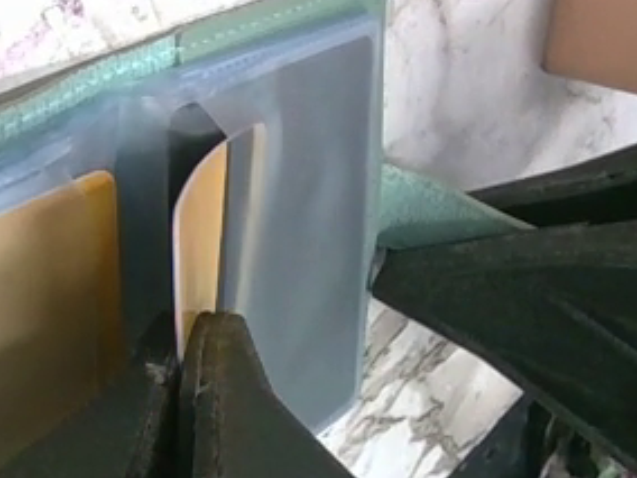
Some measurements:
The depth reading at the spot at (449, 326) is 216 millimeters.
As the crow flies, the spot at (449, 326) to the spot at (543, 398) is 25 millimeters.
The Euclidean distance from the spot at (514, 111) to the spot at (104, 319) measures 160 millimeters.
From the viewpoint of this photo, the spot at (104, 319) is 151 millimeters away.
